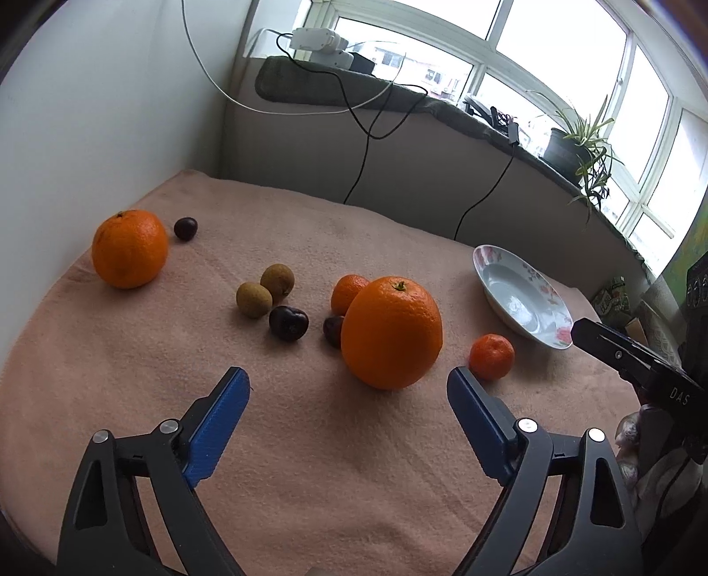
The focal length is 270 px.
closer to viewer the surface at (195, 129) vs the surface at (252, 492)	surface at (252, 492)
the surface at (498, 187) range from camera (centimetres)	47
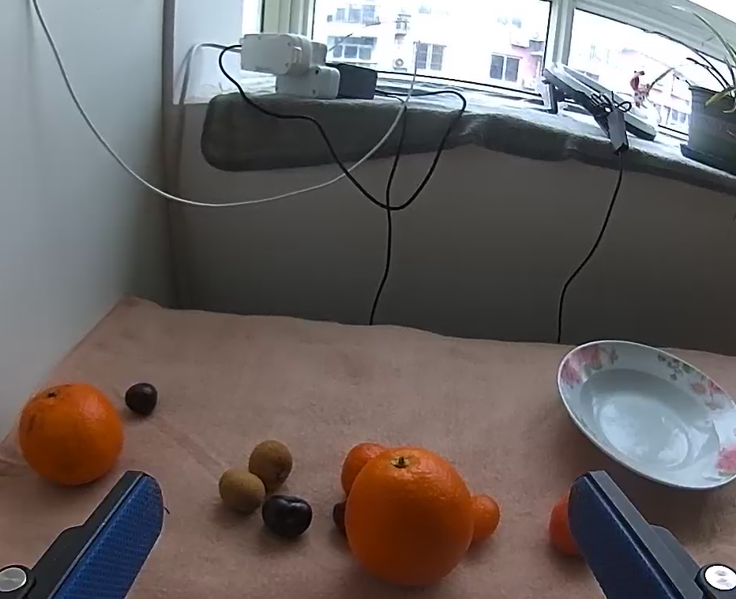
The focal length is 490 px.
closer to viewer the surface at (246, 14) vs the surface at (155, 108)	surface at (155, 108)
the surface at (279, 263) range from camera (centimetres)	58
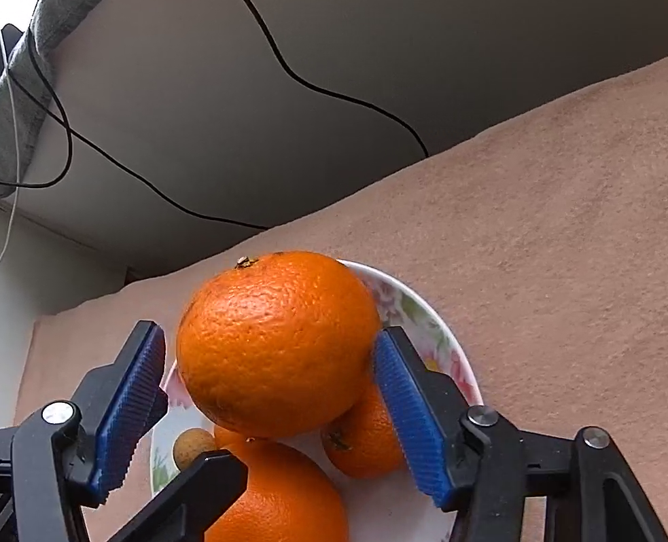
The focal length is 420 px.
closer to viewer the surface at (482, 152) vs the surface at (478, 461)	surface at (478, 461)
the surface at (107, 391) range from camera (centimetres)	8
